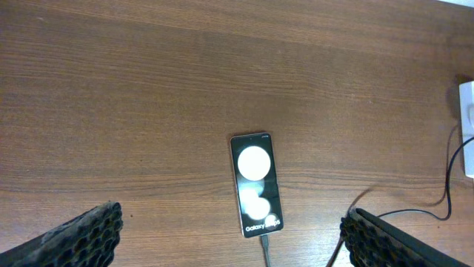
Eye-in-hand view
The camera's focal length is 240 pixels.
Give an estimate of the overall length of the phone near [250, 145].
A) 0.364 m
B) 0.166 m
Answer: B)
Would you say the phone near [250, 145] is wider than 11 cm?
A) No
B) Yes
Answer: A)
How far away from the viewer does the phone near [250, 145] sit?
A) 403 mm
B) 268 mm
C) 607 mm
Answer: A)
